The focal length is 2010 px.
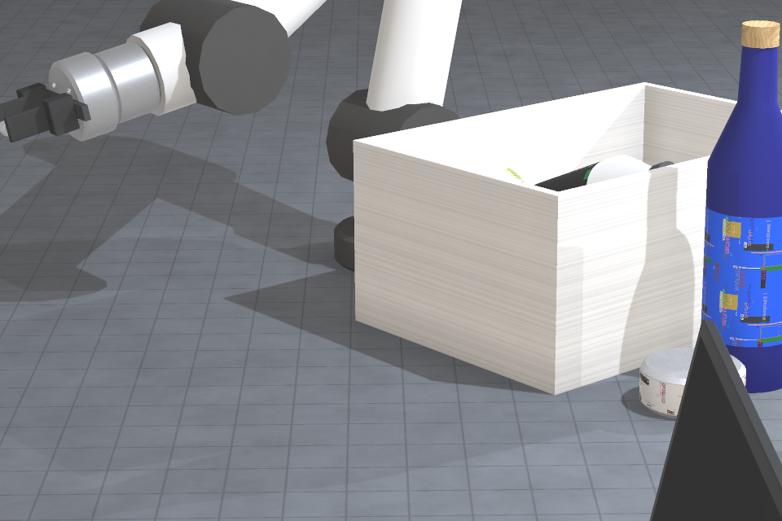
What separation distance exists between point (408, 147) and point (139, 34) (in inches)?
10.35

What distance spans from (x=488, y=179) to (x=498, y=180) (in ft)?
0.039

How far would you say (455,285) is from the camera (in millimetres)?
1731

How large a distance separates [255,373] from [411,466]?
0.245 m

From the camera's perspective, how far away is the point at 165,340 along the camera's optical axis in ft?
5.905

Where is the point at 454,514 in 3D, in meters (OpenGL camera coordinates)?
(0.045, -0.181, -1.431)

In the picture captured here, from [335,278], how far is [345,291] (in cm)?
4.4

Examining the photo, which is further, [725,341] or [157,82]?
[157,82]

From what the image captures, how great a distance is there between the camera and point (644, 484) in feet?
4.858

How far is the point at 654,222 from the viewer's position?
1695 mm

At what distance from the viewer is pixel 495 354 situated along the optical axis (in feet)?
5.605

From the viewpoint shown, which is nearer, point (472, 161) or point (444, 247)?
point (444, 247)

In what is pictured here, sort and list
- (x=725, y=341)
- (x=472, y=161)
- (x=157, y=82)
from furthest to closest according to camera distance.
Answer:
(x=472, y=161) > (x=157, y=82) > (x=725, y=341)

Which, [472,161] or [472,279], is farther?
[472,161]

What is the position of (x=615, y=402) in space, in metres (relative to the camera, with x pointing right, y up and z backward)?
(0.183, -0.116, -1.644)

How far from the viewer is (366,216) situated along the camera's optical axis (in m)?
1.808

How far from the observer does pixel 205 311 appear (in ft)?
6.166

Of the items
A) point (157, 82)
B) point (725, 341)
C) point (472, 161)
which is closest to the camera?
point (725, 341)

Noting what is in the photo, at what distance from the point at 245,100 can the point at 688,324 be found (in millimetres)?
438

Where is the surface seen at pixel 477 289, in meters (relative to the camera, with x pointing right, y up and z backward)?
(0.074, -0.025, -1.710)

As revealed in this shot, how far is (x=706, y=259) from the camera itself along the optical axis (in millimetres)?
1660

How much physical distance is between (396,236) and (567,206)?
21.2 cm

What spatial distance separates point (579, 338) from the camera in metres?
1.665
